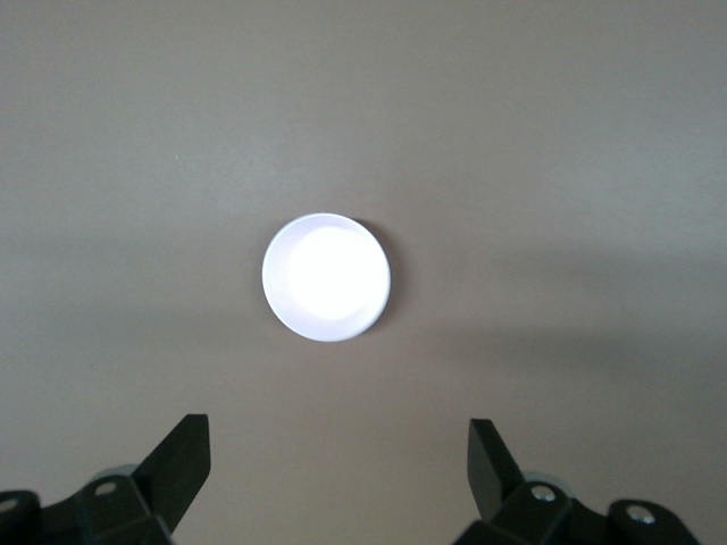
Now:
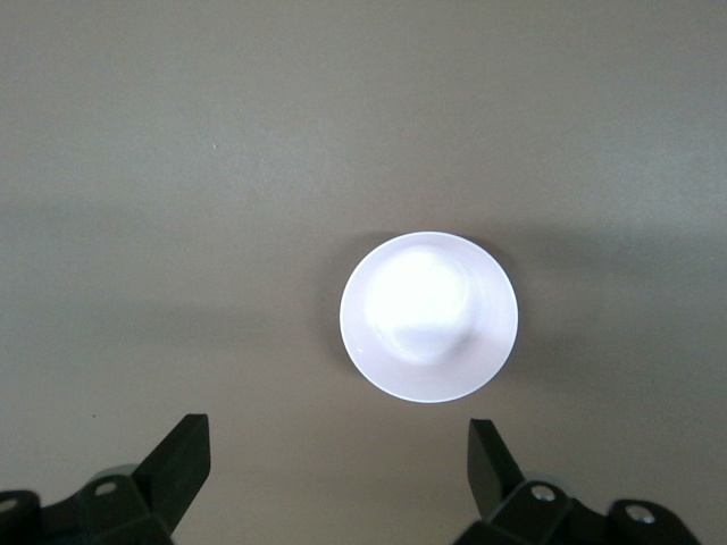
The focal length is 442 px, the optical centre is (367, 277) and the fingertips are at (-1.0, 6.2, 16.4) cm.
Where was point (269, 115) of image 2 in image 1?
[216, 133]
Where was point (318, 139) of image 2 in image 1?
[251, 149]
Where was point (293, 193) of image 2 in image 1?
[236, 191]
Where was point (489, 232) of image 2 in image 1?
[379, 217]
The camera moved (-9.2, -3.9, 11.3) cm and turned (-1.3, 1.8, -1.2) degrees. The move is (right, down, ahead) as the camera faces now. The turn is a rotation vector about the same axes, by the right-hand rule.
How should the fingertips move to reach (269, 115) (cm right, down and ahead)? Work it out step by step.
Match in image 1: (216, 133)
Lens distortion: small
Without the rotation = (216, 133) rotated by (1.3, -1.8, 1.2) degrees = (202, 117)
Disparity in x = 202 - 269 = -67 px
Pixels from centre = 202 - 367 = -165 px
Depth = (focal length * move right - pixels from centre * move ahead) / disparity = (442 * (-9.2) - (-165) * 11.3) / (-67) = (-4066.4 - (-1864.5)) / (-67) = -2201.9 / (-67) = 32.9 cm
Right of the camera = (x - centre x) * depth / focal length = (269 - 367) * 32.9 / 442 = -7.3 cm
Down from the camera = (y - centre y) * depth / focal length = (115 - 277) * 32.9 / 442 = -12.1 cm
Offset = (right, down, depth) - fingertips = (-7.3, -12.1, 32.9) - (-1.0, 6.2, 16.4) = (-6.3, -18.3, 16.5) cm
Between the fingers? no
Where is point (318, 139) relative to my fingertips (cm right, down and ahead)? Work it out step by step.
Match in image 1: (251, 149)
Lens distortion: small
Without the rotation = (251, 149) rotated by (1.3, -1.8, 1.2) degrees = (238, 134)
Disparity in x = 238 - 318 = -80 px
Pixels from centre = 238 - 367 = -129 px
Depth = (focal length * move right - pixels from centre * move ahead) / disparity = (442 * (-9.2) - (-129) * 11.3) / (-80) = (-4066.4 - (-1457.7)) / (-80) = -2608.7 / (-80) = 32.6 cm
Right of the camera = (x - centre x) * depth / focal length = (318 - 367) * 32.6 / 442 = -3.6 cm
Down from the camera = (y - centre y) * depth / focal length = (139 - 277) * 32.6 / 442 = -10.2 cm
Offset = (right, down, depth) - fingertips = (-3.6, -10.2, 32.6) - (-1.0, 6.2, 16.4) = (-2.6, -16.4, 16.2) cm
Between the fingers? no
